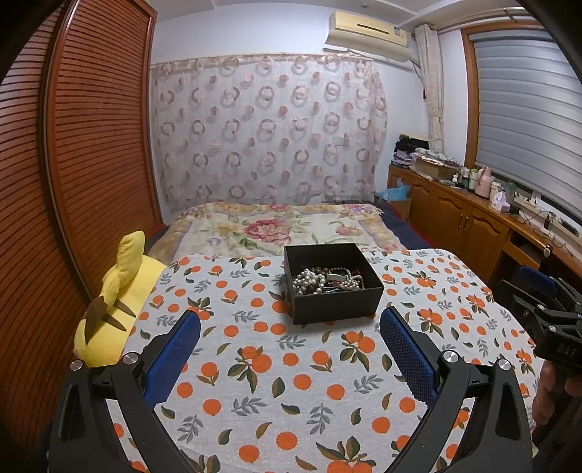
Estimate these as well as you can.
Measured from the camera, the farther of the spot at (201, 94) and the spot at (165, 170) is the spot at (165, 170).
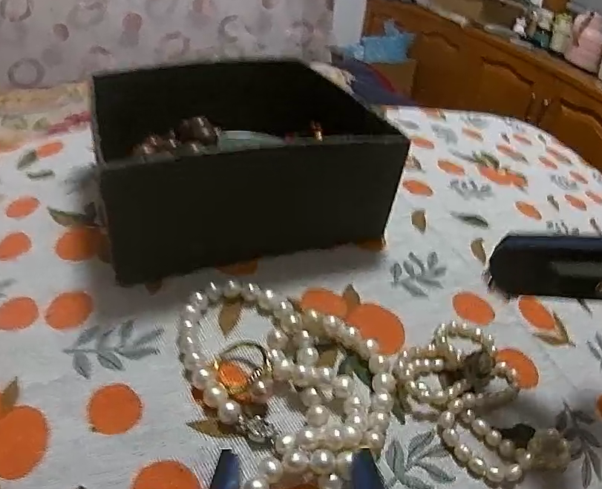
Measured from the camera, the farther of the spot at (422, 288) and the spot at (374, 49) is the spot at (374, 49).
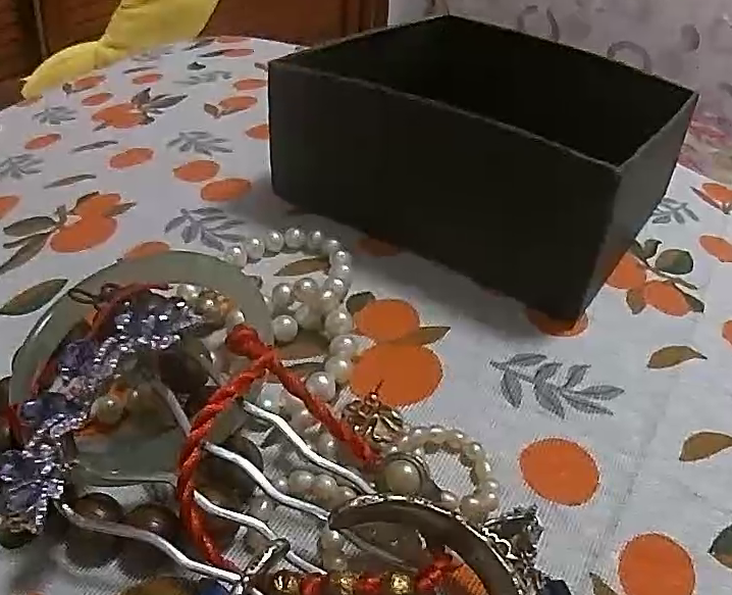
Measured from the camera, the farther of the spot at (214, 31) and the spot at (618, 500) is the spot at (214, 31).
